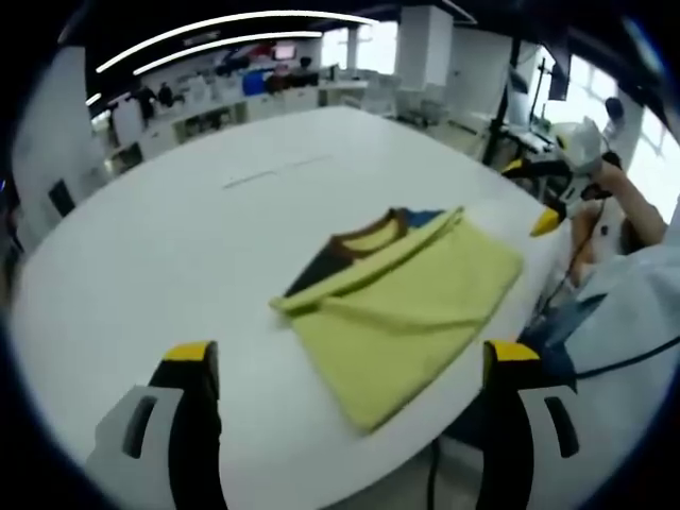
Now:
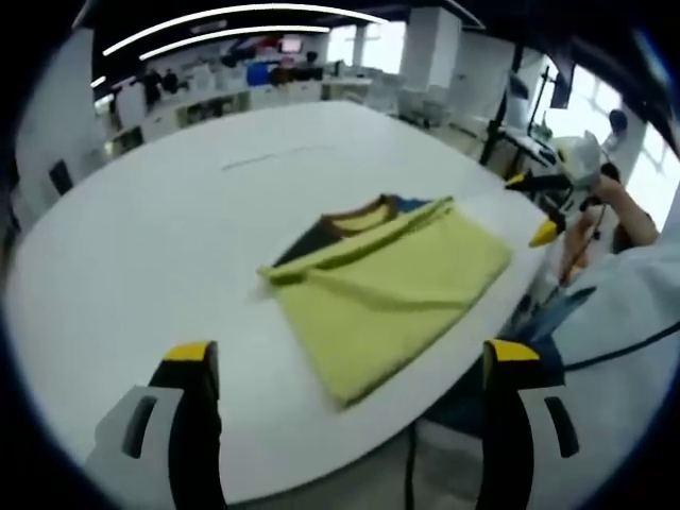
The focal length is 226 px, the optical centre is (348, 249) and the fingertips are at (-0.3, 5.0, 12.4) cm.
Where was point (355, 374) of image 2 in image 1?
[375, 400]
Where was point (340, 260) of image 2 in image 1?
[353, 287]
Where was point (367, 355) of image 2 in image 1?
[387, 380]
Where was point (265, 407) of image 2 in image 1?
[286, 436]
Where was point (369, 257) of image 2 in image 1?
[382, 280]
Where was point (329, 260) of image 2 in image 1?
[343, 288]
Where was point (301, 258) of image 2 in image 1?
[313, 287]
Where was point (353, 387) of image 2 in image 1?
[375, 413]
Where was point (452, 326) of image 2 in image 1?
[468, 344]
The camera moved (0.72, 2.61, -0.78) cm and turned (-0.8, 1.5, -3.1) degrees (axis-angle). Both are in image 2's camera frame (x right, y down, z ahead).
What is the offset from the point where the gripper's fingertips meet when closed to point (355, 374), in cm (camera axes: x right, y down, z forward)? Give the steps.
In image 1: (375, 400)
Lens distortion: too large to triangulate
Depth ≈ 19.0 cm
Right of the camera ≈ 0.7 cm
Down from the camera ≈ 11.8 cm
From the fingertips = (right, down, depth) - fingertips = (0.7, 11.8, 19.0) - (-0.3, 5.0, 12.4) = (1.0, 6.8, 6.6) cm
Would the fingertips close on that exact spot? no
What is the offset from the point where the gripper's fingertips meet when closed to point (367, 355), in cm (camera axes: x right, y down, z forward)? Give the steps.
In image 1: (387, 380)
Lens distortion: too large to triangulate
Depth ≈ 20.4 cm
Right of the camera ≈ 1.8 cm
Down from the camera ≈ 10.4 cm
From the fingertips = (right, down, depth) - fingertips = (1.8, 10.4, 20.4) - (-0.3, 5.0, 12.4) = (2.1, 5.4, 8.0) cm
Would the fingertips close on that exact spot? no
